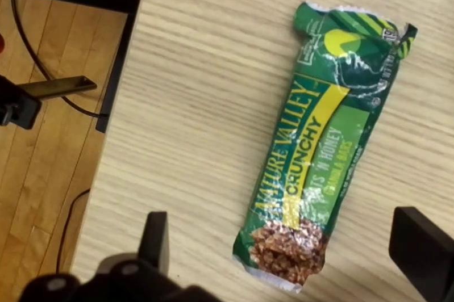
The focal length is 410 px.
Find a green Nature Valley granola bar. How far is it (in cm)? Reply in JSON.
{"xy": [355, 46], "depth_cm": 16.7}
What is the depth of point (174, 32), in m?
0.200
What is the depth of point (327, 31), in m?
0.170
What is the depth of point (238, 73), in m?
0.201
